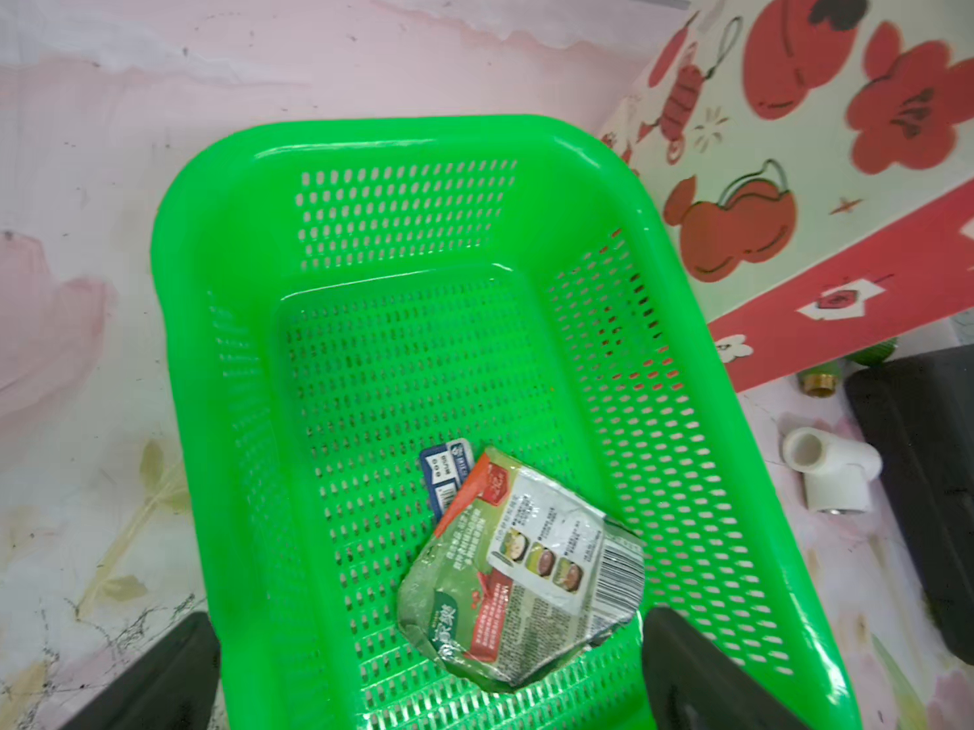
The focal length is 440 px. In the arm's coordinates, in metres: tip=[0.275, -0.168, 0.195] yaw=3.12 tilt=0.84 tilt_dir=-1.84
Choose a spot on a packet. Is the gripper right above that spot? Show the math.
Packet: pixel (524, 582)
Where the gripper would land: (352, 583)
Error right in the picture ≈ 0.101 m
Error up in the picture ≈ -0.001 m
Picture right, in the arm's axes = (cos(yaw), sin(yaw)) = (cos(3.12), sin(3.12)) = (-1.000, 0.022)
Picture up, in the arm's axes = (-sin(yaw), cos(yaw)) = (-0.022, -1.000)
Move = error right · picture right + error up · picture up = 0.101 · (-1.000, 0.022) + (-0.001) · (-0.022, -1.000) = (-0.101, 0.003) m
Goal = tip + move = (0.275, -0.168) + (-0.101, 0.003) = (0.174, -0.165) m
Distance to move = √((-0.101)² + 0.003²) = 0.101 m
Lined up (within 0.02 m)? 0.101 ≥ 0.02, so no
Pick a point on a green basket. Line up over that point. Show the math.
Green basket: pixel (423, 281)
Where the gripper would land: (352, 583)
Error right in the picture ≈ 0.038 m
Error up in the picture ≈ 0.185 m
Picture right, in the arm's axes = (cos(yaw), sin(yaw)) = (cos(3.12), sin(3.12)) = (-1.000, 0.022)
Picture up, in the arm's axes = (-sin(yaw), cos(yaw)) = (-0.022, -1.000)
Move = error right · picture right + error up · picture up = 0.038 · (-1.000, 0.022) + 0.185 · (-0.022, -1.000) = (-0.042, -0.184) m
Goal = tip + move = (0.275, -0.168) + (-0.042, -0.184) = (0.233, -0.352) m
Distance to move = √((-0.042)² + (-0.184)²) = 0.189 m
Lined up before the move (within 0.02 m)? 0.189 ≥ 0.02, so no
